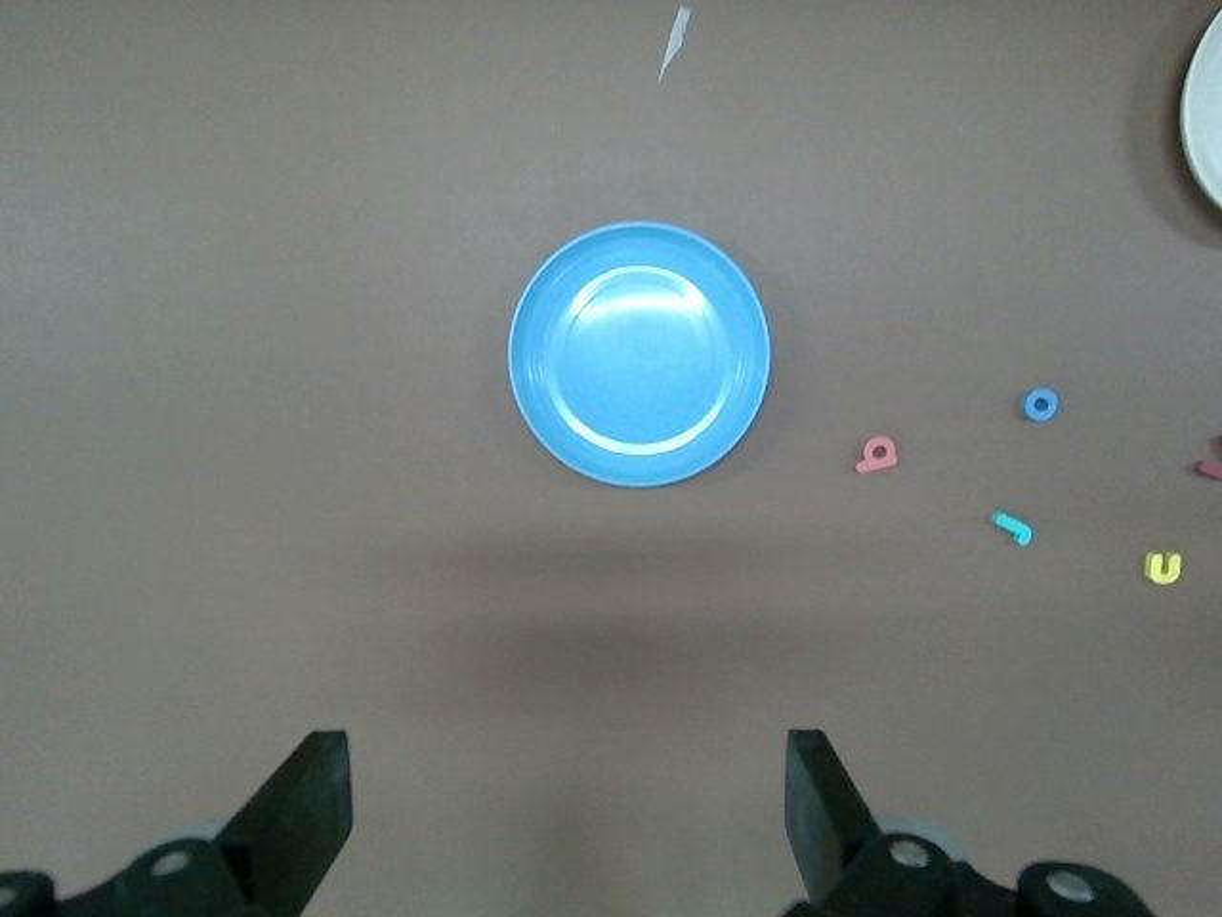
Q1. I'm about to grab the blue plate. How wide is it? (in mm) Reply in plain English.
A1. 196 millimetres wide.

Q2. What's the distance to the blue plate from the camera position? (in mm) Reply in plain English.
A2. Roughly 576 millimetres.

